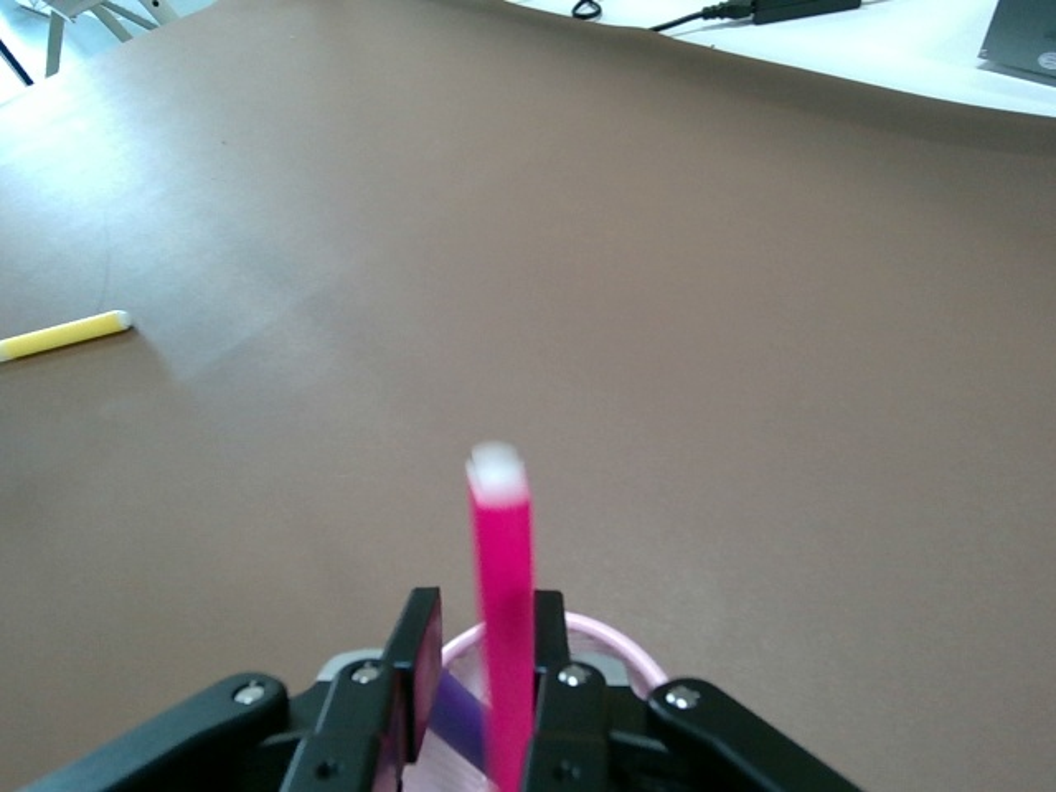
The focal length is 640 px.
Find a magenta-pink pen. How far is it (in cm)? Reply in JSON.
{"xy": [500, 502], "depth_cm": 13.7}
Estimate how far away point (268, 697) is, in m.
0.110
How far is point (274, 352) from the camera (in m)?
0.454
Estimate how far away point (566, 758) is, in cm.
9.0
